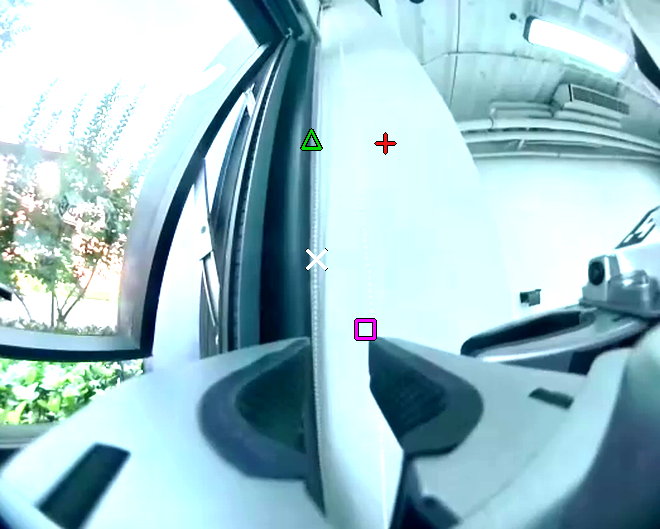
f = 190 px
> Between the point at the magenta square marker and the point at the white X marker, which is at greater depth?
The point at the white X marker.
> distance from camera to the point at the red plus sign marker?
Roughly 233mm.
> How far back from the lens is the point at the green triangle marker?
Roughly 276mm.
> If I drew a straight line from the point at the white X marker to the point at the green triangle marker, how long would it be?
Roughly 204mm.
